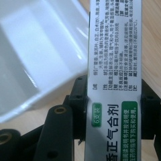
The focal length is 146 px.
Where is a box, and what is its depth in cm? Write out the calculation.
Location: (114, 80)
Edge pixels: (87, 80), (141, 80)
Size in pixels = 141 - 87 = 54 px
Real size ≈ 3.0 cm
Distance from the camera = focal length × real size / size in pixels = 146 × 3.0 / 54 = 8.1 cm
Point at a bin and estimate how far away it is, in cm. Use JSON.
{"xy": [13, 56], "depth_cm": 31.5}
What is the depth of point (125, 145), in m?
0.08
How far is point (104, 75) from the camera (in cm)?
8.2
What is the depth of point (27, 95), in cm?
30.1
